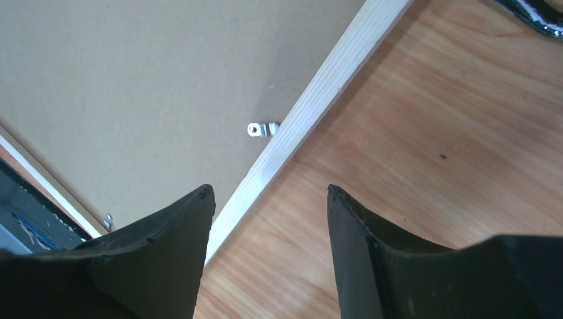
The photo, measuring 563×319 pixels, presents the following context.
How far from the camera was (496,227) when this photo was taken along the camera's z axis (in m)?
0.149

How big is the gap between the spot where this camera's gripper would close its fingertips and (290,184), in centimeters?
4.8

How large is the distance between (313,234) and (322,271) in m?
0.032

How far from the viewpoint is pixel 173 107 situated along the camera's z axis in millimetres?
213

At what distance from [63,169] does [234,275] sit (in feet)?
0.739

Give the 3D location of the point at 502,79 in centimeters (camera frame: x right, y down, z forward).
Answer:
(10.1, -3.5, 12.8)

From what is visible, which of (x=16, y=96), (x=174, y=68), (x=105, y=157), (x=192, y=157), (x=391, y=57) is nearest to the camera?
(x=391, y=57)

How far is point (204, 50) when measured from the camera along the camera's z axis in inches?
7.34

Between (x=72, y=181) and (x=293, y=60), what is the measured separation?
0.291 m

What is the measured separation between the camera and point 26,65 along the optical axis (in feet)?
0.898

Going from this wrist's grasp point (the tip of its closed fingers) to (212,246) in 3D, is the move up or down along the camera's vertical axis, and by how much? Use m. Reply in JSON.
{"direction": "down", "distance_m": 0.058}

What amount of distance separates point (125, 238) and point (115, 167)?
22.0cm

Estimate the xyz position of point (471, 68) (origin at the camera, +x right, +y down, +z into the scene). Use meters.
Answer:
(0.090, -0.042, 0.131)

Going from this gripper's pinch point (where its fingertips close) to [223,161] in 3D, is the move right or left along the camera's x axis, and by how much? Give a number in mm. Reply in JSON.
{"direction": "left", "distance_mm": 35}

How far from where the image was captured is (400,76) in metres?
0.144

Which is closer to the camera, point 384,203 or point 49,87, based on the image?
point 384,203

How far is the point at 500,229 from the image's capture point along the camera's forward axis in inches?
5.86

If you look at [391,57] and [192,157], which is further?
[192,157]

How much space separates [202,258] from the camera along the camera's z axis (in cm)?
12.8

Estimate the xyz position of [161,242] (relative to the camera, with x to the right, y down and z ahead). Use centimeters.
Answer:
(-3.5, 2.6, 8.5)

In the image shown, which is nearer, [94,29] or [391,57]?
[391,57]

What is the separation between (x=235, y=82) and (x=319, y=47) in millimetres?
60

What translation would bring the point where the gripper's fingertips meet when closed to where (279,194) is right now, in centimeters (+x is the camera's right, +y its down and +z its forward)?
(0.6, 0.8, 5.3)

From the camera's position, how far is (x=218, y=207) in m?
0.226

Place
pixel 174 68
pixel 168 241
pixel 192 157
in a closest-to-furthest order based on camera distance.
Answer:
pixel 168 241 → pixel 174 68 → pixel 192 157

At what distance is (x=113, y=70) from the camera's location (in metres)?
0.226
